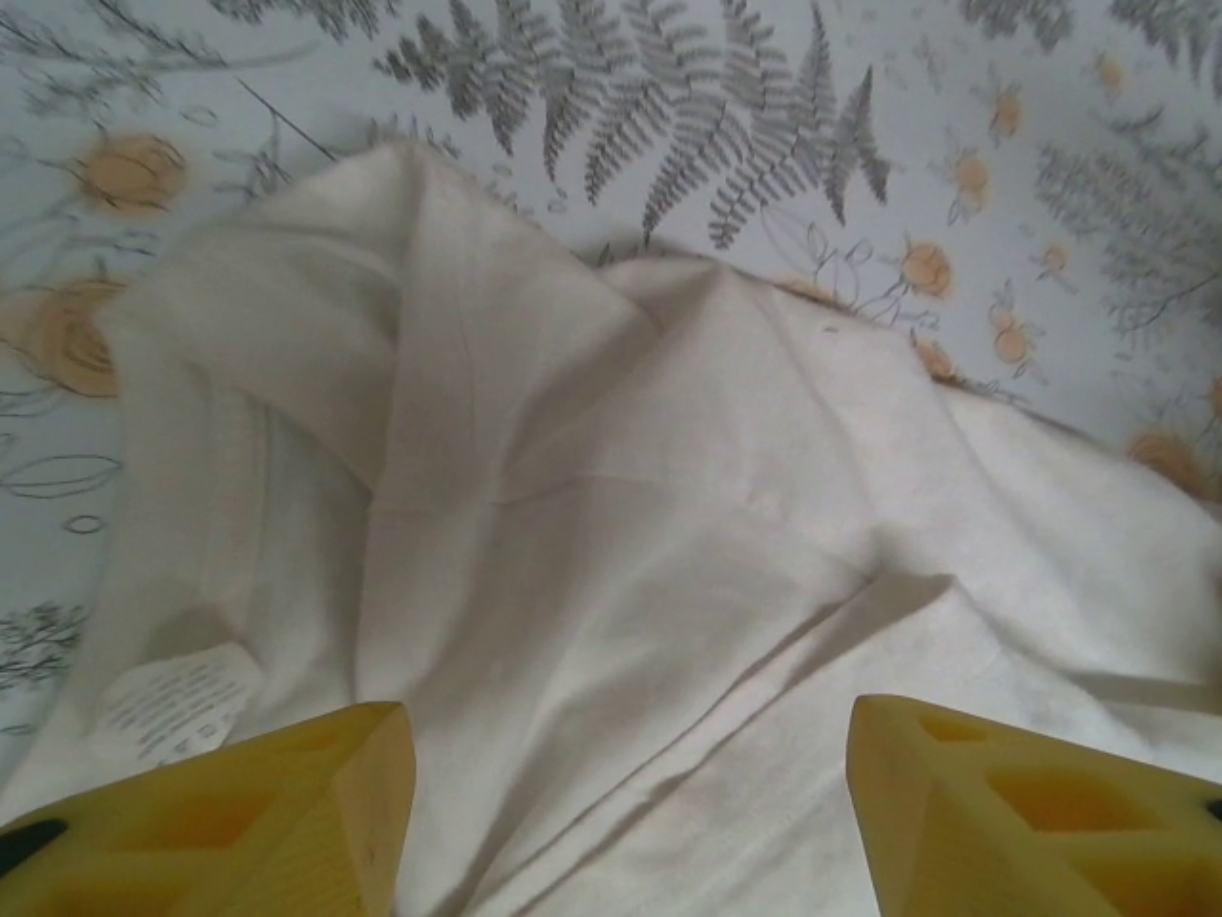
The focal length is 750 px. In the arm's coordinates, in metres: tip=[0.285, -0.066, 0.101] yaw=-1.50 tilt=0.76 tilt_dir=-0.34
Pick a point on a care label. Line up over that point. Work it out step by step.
Care label: pixel (167, 711)
Where the gripper would land: (503, 689)
Error right in the picture ≈ -0.067 m
Error up in the picture ≈ -0.001 m
Picture right, in the arm's axes = (cos(yaw), sin(yaw)) = (cos(-1.50), sin(-1.50)) = (0.071, -0.997)
Picture up, in the arm's axes = (-sin(yaw), cos(yaw)) = (0.997, 0.071)
Move = error right · picture right + error up · picture up = -0.067 · (0.071, -0.997) + (-0.001) · (0.997, 0.071) = (-0.006, 0.067) m
New position = tip + move = (0.285, -0.066) + (-0.006, 0.067) = (0.279, 0.001) m
Distance to move = √((-0.006)² + 0.067²) = 0.067 m
Lined up already (within 0.02 m)? 0.067 ≥ 0.02, so no
